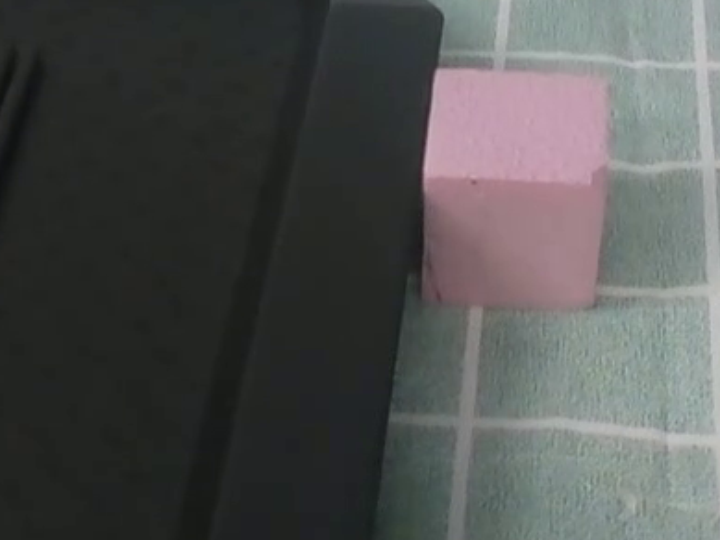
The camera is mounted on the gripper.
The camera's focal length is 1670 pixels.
Question: From the spot at pixel 458,346, how far is the spot at pixel 372,374? Use centimeters. Format: JSON
Answer: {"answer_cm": 4.8}

Question: what is distance of the spot at pixel 372,374 to the camera
Use centimeters. Format: JSON
Answer: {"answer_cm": 29.3}

Question: Give the depth of the spot at pixel 458,346 relative to the camera. Use centimeters. Format: JSON
Answer: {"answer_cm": 33.7}

